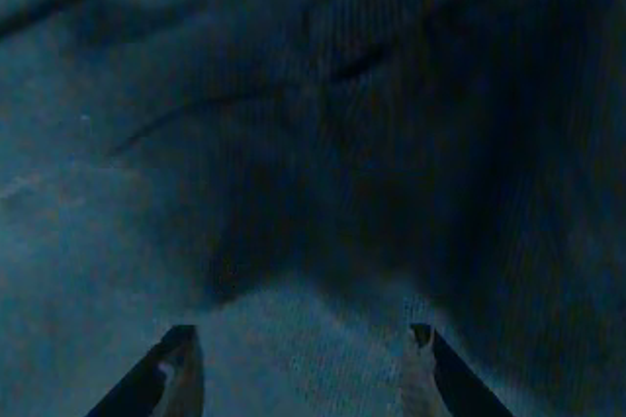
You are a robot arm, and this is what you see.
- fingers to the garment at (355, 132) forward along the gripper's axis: 0.027 meters
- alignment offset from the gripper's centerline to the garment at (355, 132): 0.009 meters to the right, 0.028 meters up
